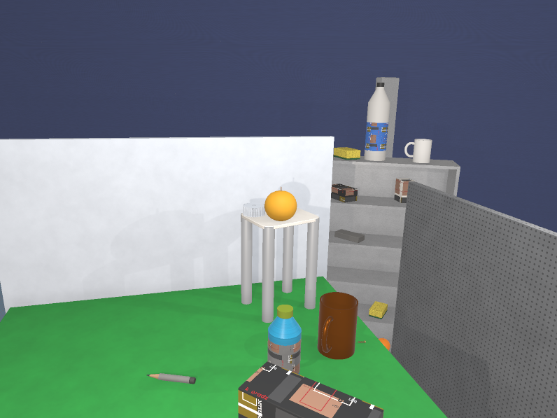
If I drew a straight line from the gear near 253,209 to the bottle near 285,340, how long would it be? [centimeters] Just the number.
34.4
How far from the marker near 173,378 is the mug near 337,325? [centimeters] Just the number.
33.1
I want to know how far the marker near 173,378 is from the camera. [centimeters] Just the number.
79.2
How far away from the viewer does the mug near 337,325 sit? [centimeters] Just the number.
85.2
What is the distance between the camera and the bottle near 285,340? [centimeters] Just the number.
76.6
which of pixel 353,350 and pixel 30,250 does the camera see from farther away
pixel 30,250
